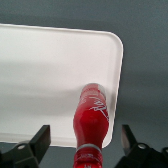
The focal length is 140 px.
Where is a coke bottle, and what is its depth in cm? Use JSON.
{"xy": [90, 117], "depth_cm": 17.8}
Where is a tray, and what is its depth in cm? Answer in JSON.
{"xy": [29, 66], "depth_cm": 28.5}
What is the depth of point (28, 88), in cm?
29.8
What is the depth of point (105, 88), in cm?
30.0
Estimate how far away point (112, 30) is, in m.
0.268
